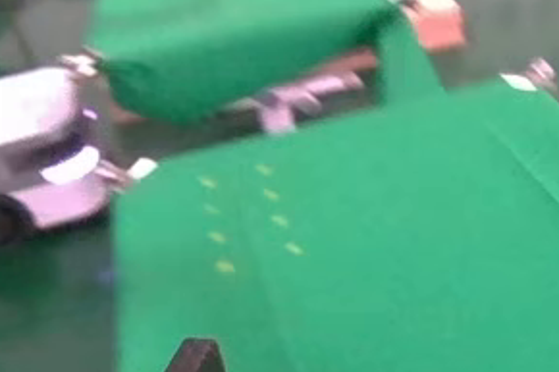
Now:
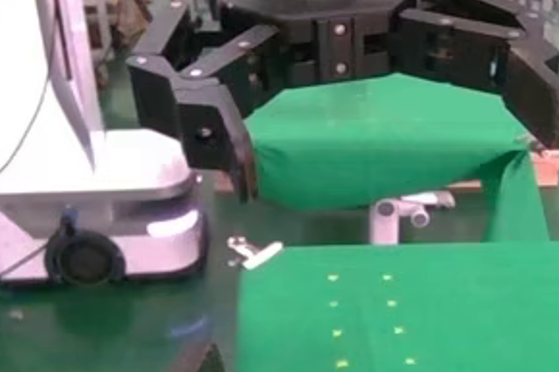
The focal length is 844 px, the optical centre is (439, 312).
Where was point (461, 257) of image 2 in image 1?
[342, 131]
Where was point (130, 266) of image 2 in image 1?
[39, 220]
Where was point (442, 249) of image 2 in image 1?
[322, 127]
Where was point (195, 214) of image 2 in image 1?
[94, 152]
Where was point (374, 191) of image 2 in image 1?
[255, 85]
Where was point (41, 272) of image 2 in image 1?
out of view
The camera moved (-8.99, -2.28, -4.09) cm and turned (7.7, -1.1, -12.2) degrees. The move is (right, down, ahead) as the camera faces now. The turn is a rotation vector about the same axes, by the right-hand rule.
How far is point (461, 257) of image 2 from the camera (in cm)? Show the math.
Match in image 1: (342, 131)
Lens distortion: small
Corrected for the turn = (342, 131) rotated by (-7.7, 1.1, 12.2) degrees = (388, 232)
Parallax in x = 388 - 461 = -73 px
Pixels from centre = 388 - 439 = -51 px
Depth = (focal length * move right - pixels from centre * move ahead) / parallax = (844 * (-8.99) - (-51) * (-4.09)) / (-73) = (-7587.56 - 208.59) / (-73) = -7796.15 / (-73) = 106.8 cm
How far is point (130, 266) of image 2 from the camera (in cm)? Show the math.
Match in image 1: (39, 220)
Lens distortion: small
Corrected for the turn = (39, 220) rotated by (-7.7, 1.1, 12.2) degrees = (79, 254)
Parallax in x = 79 - 130 = -51 px
Pixels from centre = 79 - 439 = -360 px
Depth = (focal length * move right - pixels from centre * move ahead) / parallax = (844 * (-8.99) - (-360) * (-4.09)) / (-51) = (-7587.56 - 1472.4) / (-51) = -9059.96 / (-51) = 177.6 cm
